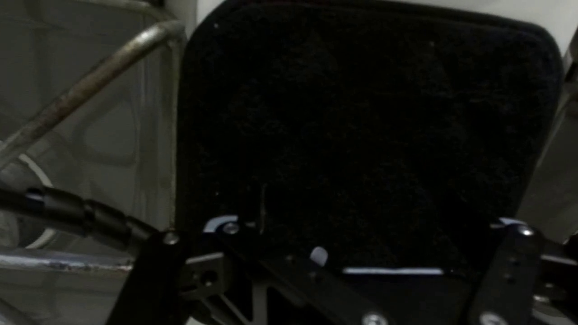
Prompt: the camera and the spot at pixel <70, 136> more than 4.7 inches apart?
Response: yes

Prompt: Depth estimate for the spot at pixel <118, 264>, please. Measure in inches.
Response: Roughly 5.8 inches.

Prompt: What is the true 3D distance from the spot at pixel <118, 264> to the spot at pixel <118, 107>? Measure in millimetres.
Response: Looks like 76 millimetres.

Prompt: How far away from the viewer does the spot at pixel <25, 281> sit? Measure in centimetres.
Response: It's about 20.1 centimetres away.

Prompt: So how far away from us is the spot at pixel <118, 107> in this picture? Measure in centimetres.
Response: Its depth is about 16.5 centimetres.

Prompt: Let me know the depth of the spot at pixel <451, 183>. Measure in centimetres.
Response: 16.4 centimetres, roughly.

